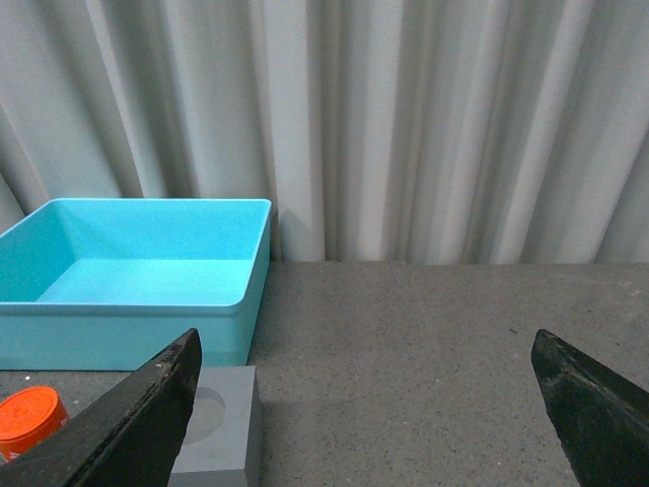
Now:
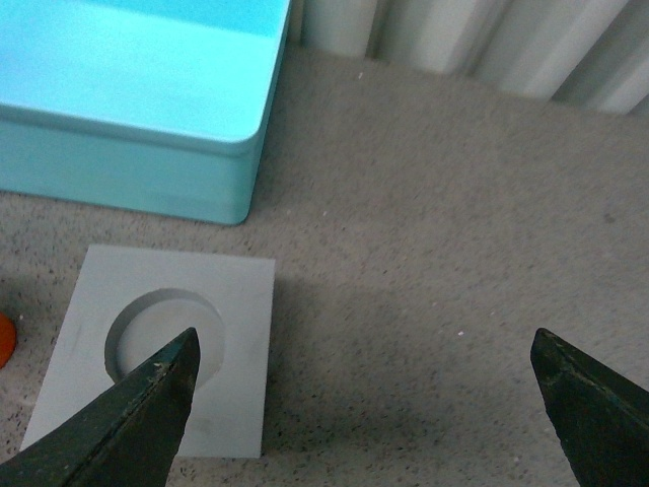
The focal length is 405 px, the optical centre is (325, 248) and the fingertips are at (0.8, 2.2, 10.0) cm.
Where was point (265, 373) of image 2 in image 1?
[247, 425]
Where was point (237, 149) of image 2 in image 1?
[232, 310]
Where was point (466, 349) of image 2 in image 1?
[410, 433]
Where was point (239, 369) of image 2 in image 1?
[232, 424]
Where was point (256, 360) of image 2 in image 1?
[243, 417]
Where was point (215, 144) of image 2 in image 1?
[217, 309]
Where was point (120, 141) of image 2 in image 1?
[163, 315]
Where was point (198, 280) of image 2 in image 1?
[208, 381]
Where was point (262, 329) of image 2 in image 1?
[246, 401]
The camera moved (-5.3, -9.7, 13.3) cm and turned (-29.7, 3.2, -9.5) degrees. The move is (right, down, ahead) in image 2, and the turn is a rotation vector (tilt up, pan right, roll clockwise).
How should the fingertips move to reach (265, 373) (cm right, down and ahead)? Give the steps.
Match in image 1: (247, 425)
Lens distortion: small
Without the rotation = (247, 425) rotated by (29.7, -3.2, 9.5) degrees = (220, 190)
Shift in y = 190 - 373 = -183 px
Pixels from centre = 190 - 248 = -58 px
Depth = (focal length * move down - pixels from centre * move ahead) / shift = (405 * (-9.7) - (-58) * 13.3) / (-183) = (-3928.5 - (-771.4)) / (-183) = -3157.1 / (-183) = 17.3 cm
Right of the camera = (x - centre x) * depth / focal length = (265 - 325) * 17.3 / 405 = -2.6 cm
Down from the camera = (y - centre y) * depth / focal length = (373 - 248) * 17.3 / 405 = 5.3 cm
Offset = (right, down, depth) - fingertips = (-2.6, 5.3, 17.3) - (0.8, 2.2, 10.0) = (-3.4, 3.1, 7.3) cm
Between the fingers? no
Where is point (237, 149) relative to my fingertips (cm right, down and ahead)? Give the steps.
Match in image 1: (232, 310)
Lens distortion: small
Without the rotation = (232, 310) rotated by (29.7, -3.2, 9.5) degrees = (209, 72)
Shift in y = 72 - 149 = -77 px
Pixels from centre = 72 - 248 = -176 px
Depth = (focal length * move down - pixels from centre * move ahead) / shift = (405 * (-9.7) - (-176) * 13.3) / (-77) = (-3928.5 - (-2340.8)) / (-77) = -1587.7 / (-77) = 20.6 cm
Right of the camera = (x - centre x) * depth / focal length = (237 - 325) * 20.6 / 405 = -4.5 cm
Down from the camera = (y - centre y) * depth / focal length = (149 - 248) * 20.6 / 405 = -5.0 cm
Offset = (right, down, depth) - fingertips = (-4.5, -5.0, 20.6) - (0.8, 2.2, 10.0) = (-5.3, -7.2, 10.6) cm
Between the fingers? no
